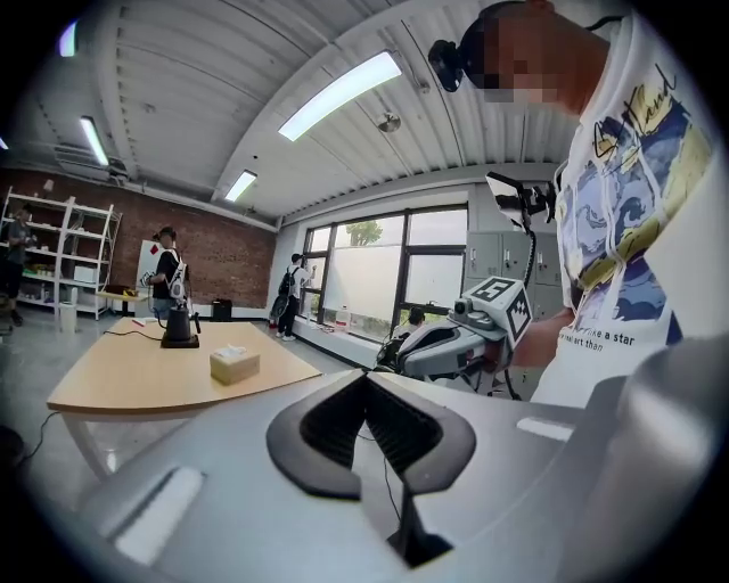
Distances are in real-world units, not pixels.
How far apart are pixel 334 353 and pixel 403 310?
1.424m

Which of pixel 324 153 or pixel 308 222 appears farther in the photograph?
pixel 308 222

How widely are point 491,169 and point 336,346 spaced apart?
3429 millimetres

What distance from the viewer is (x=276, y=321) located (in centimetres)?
380.9

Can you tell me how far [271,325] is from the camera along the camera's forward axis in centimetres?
388.9

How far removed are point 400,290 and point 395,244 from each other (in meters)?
0.765

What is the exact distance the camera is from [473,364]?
0.193 m

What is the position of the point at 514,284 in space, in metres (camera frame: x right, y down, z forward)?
(0.196, -0.008, 0.181)

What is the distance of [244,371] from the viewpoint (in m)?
0.545

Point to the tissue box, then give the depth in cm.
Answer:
(232,363), 49.9 cm

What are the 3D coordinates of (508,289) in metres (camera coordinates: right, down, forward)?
(0.184, 0.000, 0.181)

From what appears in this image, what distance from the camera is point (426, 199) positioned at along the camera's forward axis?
2240 mm

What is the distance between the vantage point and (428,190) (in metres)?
2.126

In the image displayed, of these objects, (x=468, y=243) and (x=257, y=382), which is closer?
(x=257, y=382)

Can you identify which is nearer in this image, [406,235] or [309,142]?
[309,142]

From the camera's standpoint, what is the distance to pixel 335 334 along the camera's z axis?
2946 millimetres

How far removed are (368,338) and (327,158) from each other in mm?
2790

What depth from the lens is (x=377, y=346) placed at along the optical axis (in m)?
2.530
